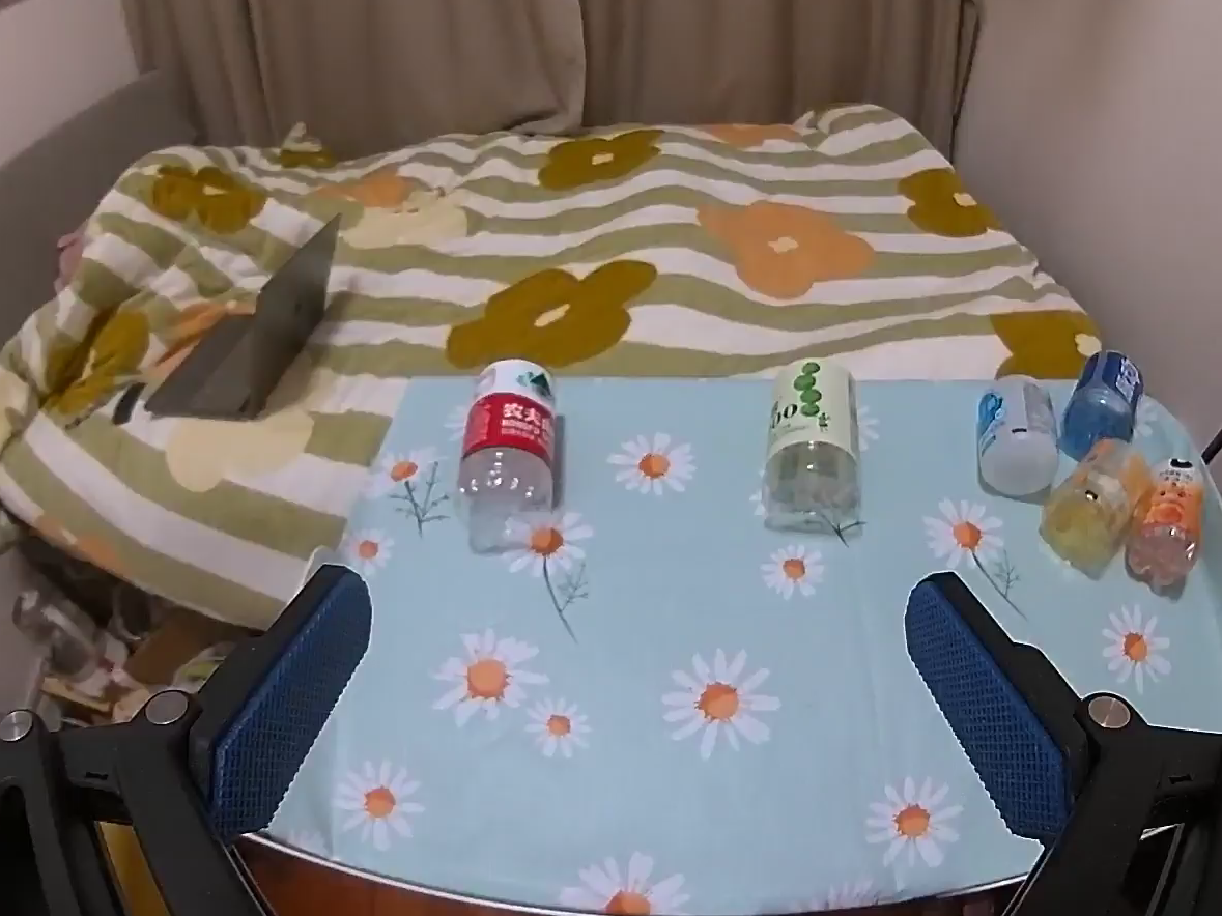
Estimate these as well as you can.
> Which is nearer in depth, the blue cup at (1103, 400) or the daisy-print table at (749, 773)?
I'd say the daisy-print table.
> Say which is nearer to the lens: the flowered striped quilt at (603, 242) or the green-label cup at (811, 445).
The nearer one is the green-label cup.
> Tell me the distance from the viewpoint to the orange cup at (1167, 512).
Its depth is about 32.1 centimetres.
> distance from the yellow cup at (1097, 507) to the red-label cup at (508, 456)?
I get 38.5 centimetres.
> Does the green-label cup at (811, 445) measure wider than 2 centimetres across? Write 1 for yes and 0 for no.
1
